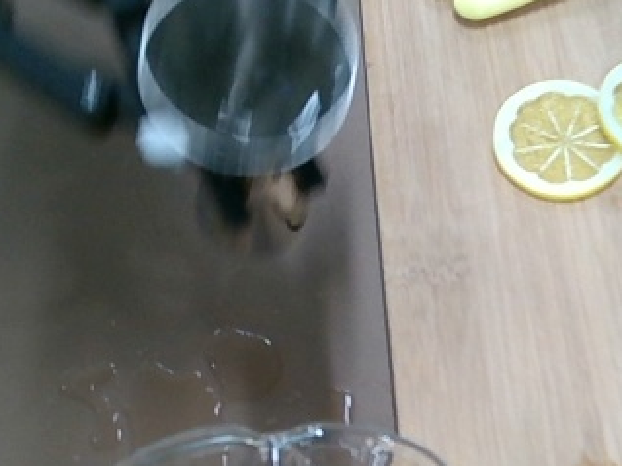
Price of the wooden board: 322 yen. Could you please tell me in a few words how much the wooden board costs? 322 yen
What depth does the camera see the point at x=176, y=404 at? Roughly 32.1 cm.
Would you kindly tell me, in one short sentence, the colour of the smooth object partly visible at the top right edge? It is pale yellow.
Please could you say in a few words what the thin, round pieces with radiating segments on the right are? Lemon slices
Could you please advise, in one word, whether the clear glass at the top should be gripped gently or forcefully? Gently
